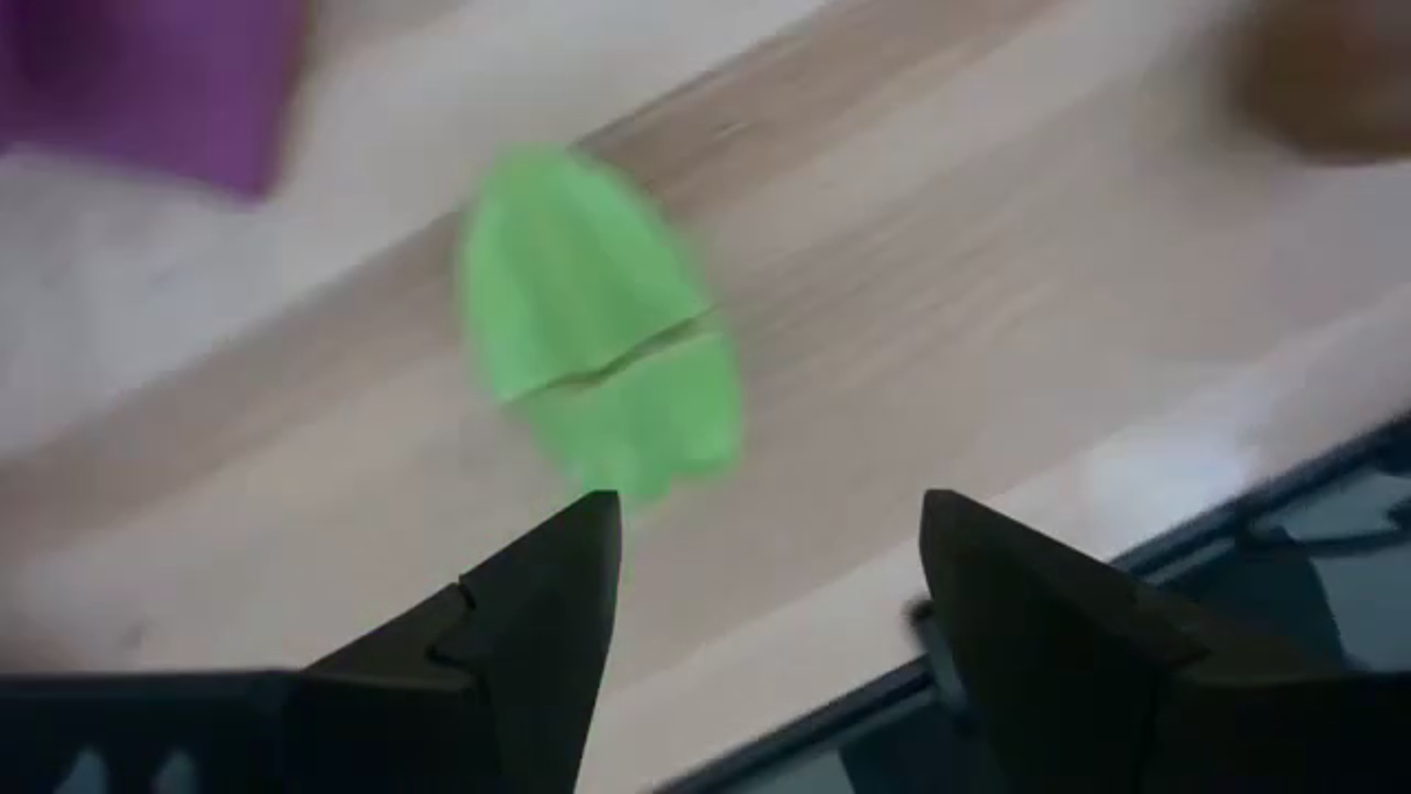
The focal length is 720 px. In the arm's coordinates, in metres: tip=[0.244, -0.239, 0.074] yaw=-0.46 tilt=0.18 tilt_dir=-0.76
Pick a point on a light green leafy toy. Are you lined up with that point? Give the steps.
Light green leafy toy: at (605, 356)
Going straight down, the gripper lands at: (733, 433)
Offset right in the picture ≈ -0.025 m
Offset up in the picture ≈ 0.016 m
Picture right, in the arm's axes = (cos(yaw), sin(yaw)) = (cos(-0.46), sin(-0.46)) = (0.896, -0.444)
Picture up, in the arm's axes = (-sin(yaw), cos(yaw)) = (0.444, 0.896)
Move = offset right * picture right + offset up * picture up = -0.025 * (0.896, -0.444) + 0.016 * (0.444, 0.896) = (-0.015, 0.025) m
New position = tip + move = (0.244, -0.239) + (-0.015, 0.025) = (0.229, -0.214) m
Distance to move = sqrt((-0.015)^2 + 0.025^2) = 0.029 m
Lined up (within 0.02 m)? 0.029 >= 0.02, so no
